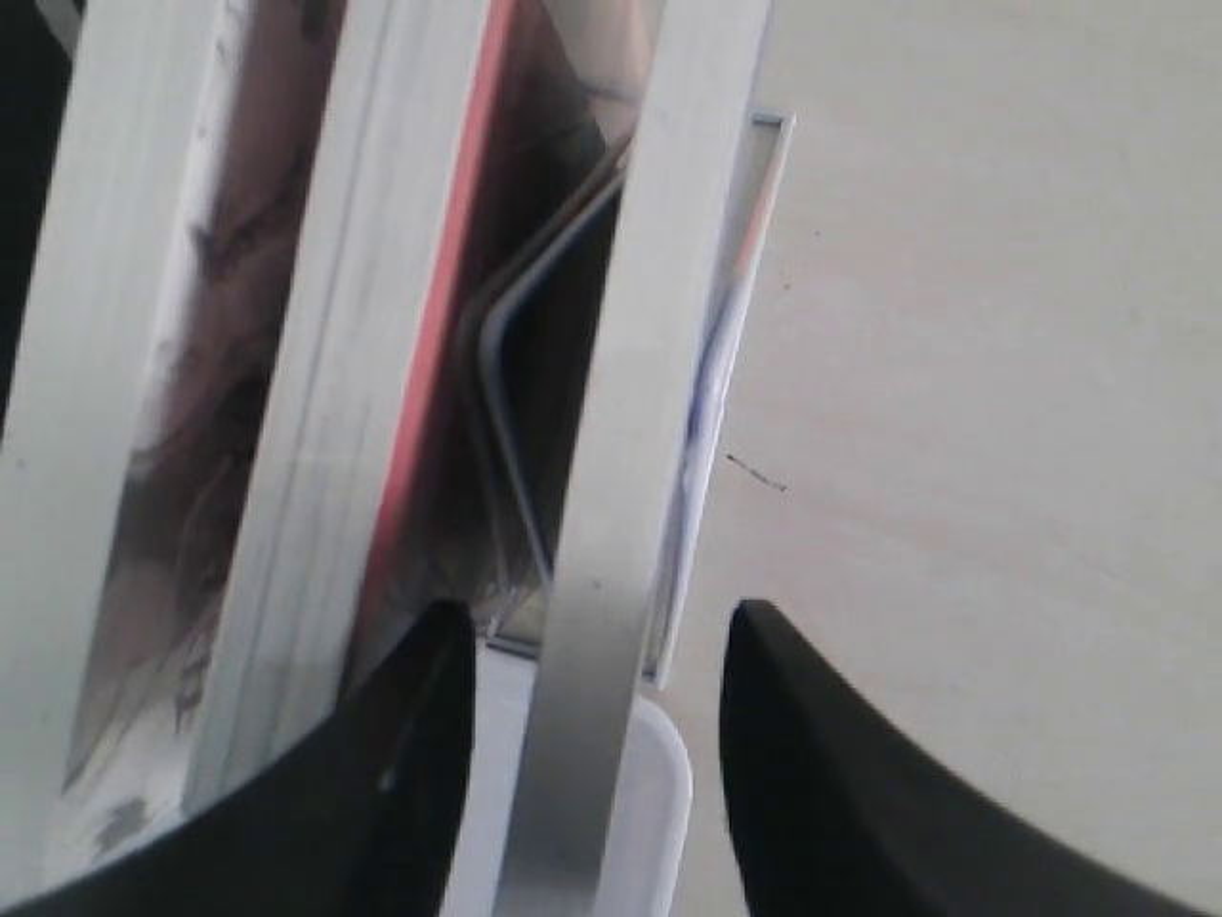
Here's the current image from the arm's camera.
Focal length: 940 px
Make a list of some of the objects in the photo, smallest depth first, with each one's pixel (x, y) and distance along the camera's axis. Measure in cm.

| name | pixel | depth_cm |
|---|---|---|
| white metal bar | [694, 119] | 10.5 |
| white metal bar | [407, 73] | 10.8 |
| white metal bar | [113, 241] | 11.5 |
| white plastic container | [648, 828] | 30.7 |

